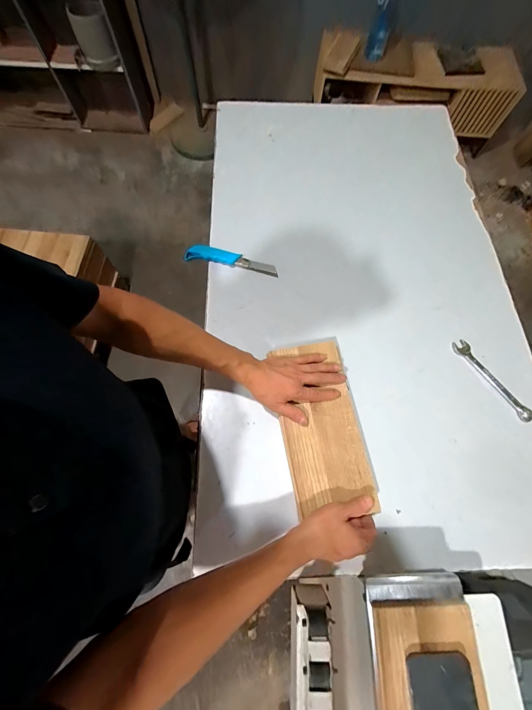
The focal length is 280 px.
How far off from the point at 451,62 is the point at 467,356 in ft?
6.936

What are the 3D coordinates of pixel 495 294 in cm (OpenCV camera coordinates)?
(52.6, -13.8, 65.2)

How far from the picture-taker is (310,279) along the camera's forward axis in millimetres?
631

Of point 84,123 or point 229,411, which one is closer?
point 229,411

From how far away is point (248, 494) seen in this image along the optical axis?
507 mm

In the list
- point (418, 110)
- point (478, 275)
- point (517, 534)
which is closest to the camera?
point (517, 534)

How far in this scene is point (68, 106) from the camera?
1817mm

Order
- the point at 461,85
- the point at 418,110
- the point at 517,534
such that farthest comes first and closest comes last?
the point at 461,85
the point at 418,110
the point at 517,534

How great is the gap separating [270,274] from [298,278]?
0.221 feet

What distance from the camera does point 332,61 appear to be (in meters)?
1.542

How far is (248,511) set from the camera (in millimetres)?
495

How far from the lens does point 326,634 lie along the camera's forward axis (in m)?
0.374

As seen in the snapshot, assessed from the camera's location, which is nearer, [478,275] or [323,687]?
[323,687]

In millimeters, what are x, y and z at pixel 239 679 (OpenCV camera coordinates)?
(-105, 1280, 1120)

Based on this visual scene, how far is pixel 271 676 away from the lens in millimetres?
1118

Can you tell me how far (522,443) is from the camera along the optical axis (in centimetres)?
54.8

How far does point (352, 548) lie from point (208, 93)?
2302mm

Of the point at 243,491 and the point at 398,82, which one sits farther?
the point at 398,82

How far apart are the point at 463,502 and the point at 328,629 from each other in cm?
31.9

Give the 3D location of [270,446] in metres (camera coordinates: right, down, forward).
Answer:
(0.009, 0.174, 0.543)

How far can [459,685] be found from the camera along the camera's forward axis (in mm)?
338

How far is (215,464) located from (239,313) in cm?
31.6

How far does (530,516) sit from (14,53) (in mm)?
2944
